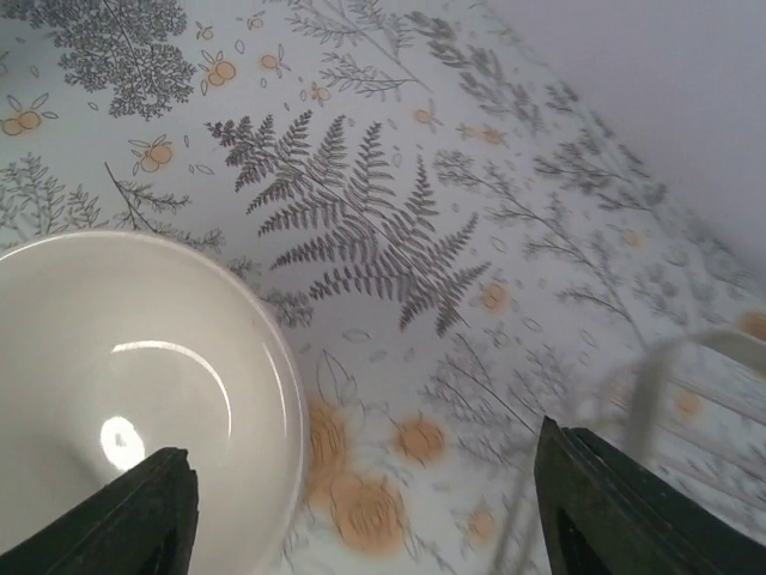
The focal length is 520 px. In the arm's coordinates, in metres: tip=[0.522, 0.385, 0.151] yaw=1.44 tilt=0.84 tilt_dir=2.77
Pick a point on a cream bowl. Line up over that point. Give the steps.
Cream bowl: pixel (73, 397)
Spot straight below the gripper: (289, 482)
Offset right in the image ≈ -0.083 m
Offset up in the image ≈ 0.028 m
Image right, in the arm's axes = (cos(yaw), sin(yaw)) = (cos(1.44), sin(1.44)) = (0.130, 0.991)
Image up, in the arm's axes = (-sin(yaw), cos(yaw)) = (-0.991, 0.130)
Move = offset right · image right + offset up · image up = -0.083 · (0.130, 0.991) + 0.028 · (-0.991, 0.130) = (-0.039, -0.079) m
New position = tip + move = (0.522, 0.385) + (-0.039, -0.079) = (0.483, 0.306) m
Length of the move = √((-0.039)² + (-0.079)²) = 0.088 m
Lined up before moving (within 0.02 m)? 0.088 ≥ 0.02, so no
